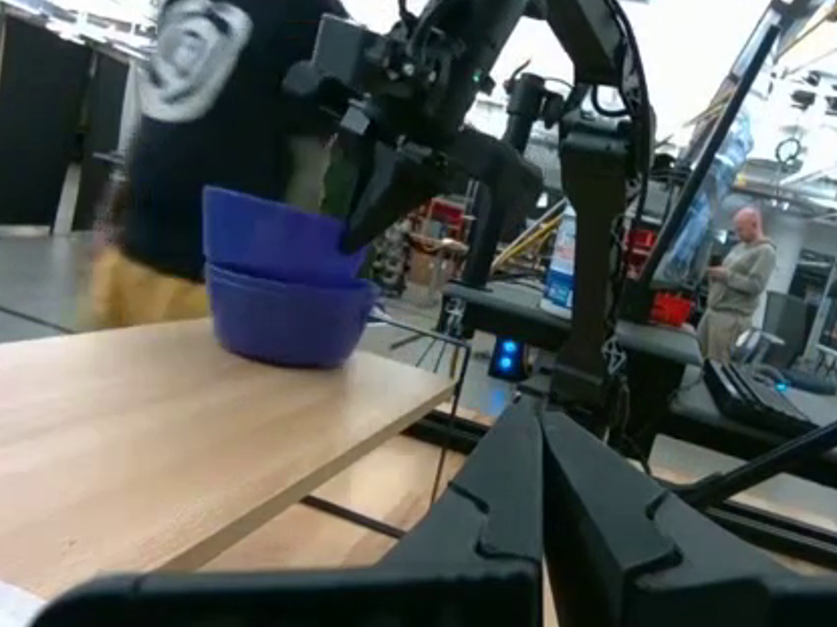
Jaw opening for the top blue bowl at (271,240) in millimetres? approx. 47 millimeters
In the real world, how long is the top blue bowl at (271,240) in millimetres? approx. 106 millimeters
